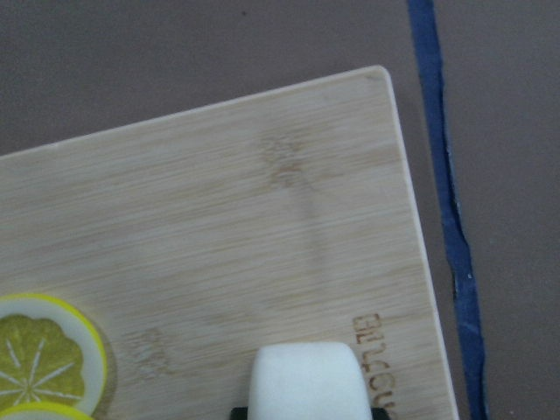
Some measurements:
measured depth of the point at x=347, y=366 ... 5 in
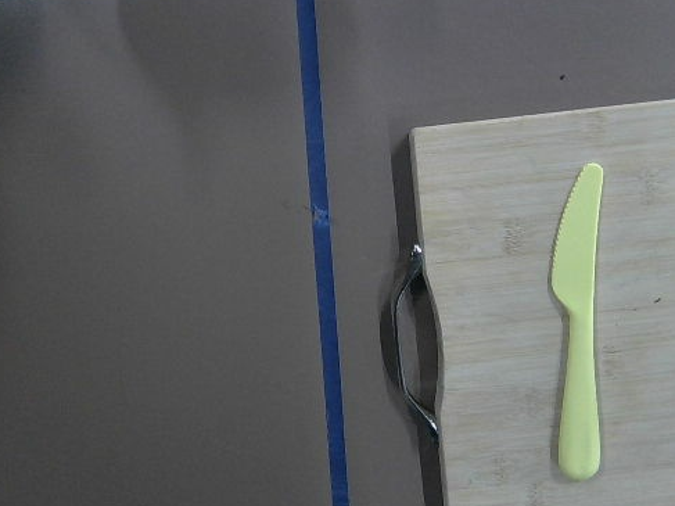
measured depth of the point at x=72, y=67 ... 14 in
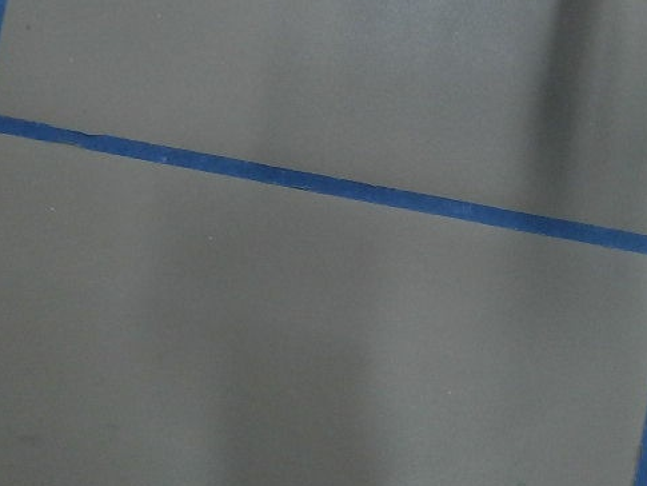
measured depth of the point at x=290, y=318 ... 13 in
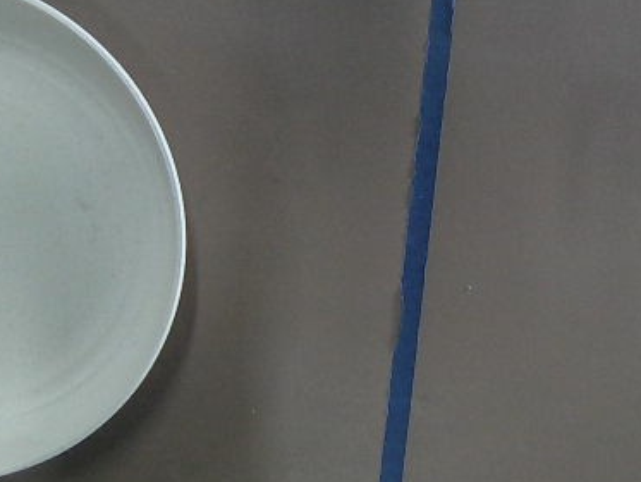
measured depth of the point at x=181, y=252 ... 13 in
